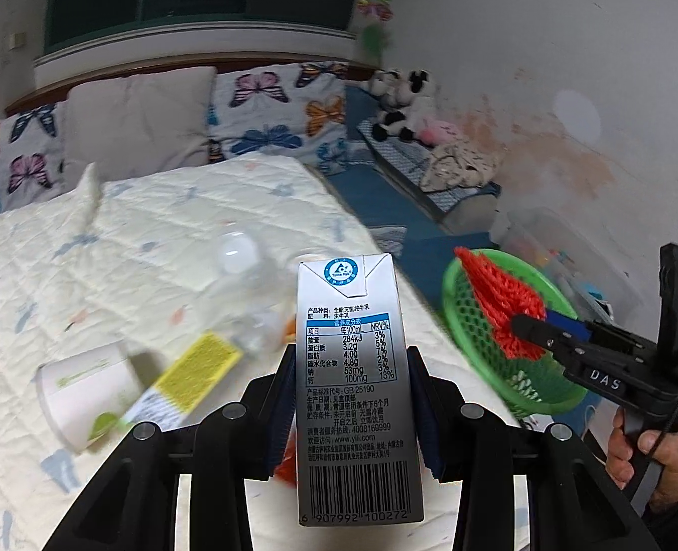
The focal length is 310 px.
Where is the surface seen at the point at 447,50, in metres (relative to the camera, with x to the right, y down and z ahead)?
(0.473, -1.000, 1.044)

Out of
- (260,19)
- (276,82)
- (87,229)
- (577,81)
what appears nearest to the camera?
(87,229)

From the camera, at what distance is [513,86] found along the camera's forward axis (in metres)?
0.842

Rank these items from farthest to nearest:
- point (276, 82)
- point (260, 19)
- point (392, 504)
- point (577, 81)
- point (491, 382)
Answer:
point (260, 19) > point (276, 82) > point (577, 81) > point (491, 382) > point (392, 504)

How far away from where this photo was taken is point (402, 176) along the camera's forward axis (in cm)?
117.4

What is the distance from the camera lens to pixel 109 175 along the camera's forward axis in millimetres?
800

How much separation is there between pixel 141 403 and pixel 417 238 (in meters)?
0.942

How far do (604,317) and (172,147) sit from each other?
4.370 ft

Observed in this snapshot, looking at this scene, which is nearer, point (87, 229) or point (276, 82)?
point (87, 229)

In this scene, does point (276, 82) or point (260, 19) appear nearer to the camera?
point (276, 82)

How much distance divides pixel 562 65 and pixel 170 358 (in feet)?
4.047

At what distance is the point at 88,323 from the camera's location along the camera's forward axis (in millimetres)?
239

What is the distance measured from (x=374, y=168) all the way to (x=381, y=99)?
338 mm

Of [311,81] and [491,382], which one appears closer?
[491,382]

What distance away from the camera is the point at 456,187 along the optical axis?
0.969 metres

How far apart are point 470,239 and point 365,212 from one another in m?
0.392

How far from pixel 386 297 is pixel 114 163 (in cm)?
110.8

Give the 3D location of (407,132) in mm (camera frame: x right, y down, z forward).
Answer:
(279, -588, 1155)

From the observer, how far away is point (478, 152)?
1.044m

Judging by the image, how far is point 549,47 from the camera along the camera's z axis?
2.120ft

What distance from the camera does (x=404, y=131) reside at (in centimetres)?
116.0

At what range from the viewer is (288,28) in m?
1.418

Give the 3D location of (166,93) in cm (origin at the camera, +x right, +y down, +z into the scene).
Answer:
(-59.8, -62.1, 80.5)
